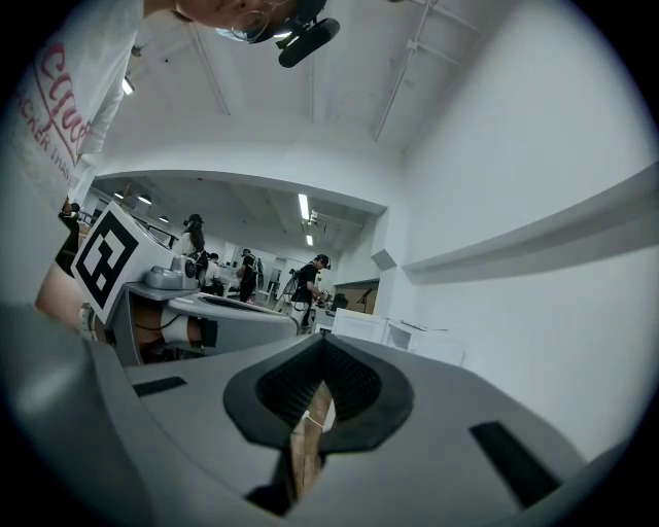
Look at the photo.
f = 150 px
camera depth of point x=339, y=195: 1.650 meters
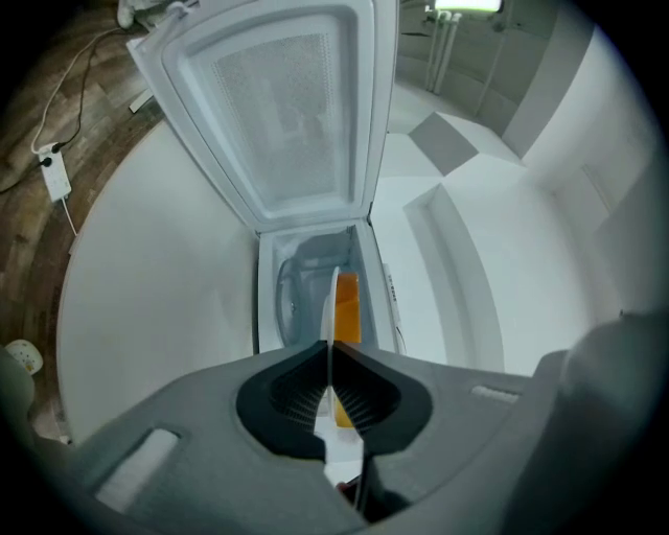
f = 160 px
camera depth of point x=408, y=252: 0.671 meters
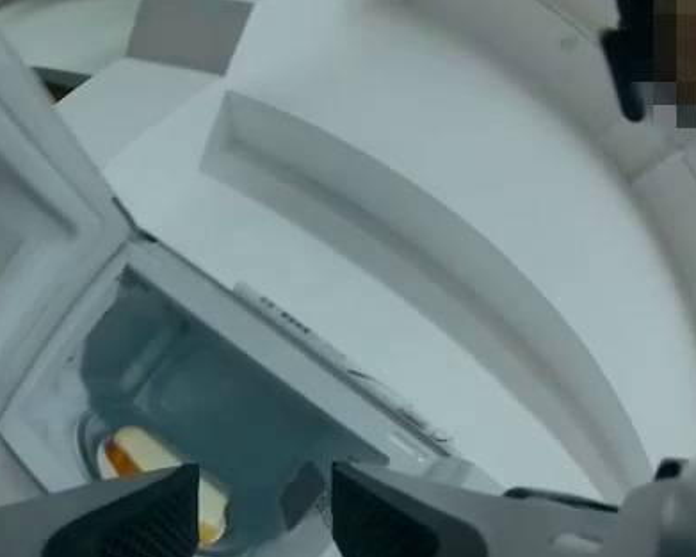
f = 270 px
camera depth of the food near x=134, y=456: 0.151 meters
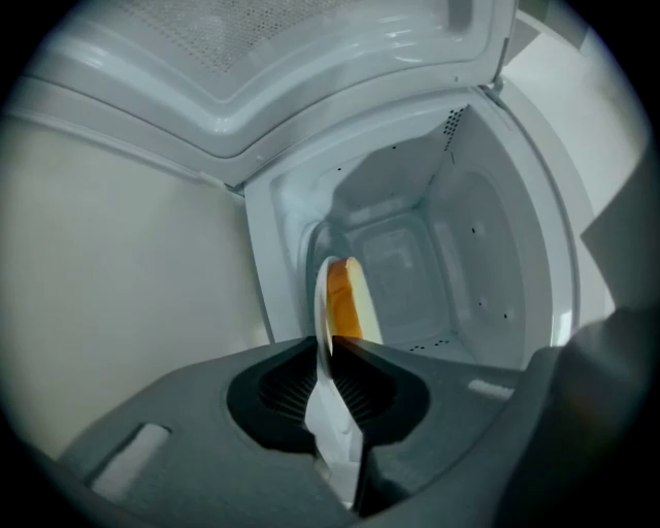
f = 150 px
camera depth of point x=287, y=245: 0.119 meters
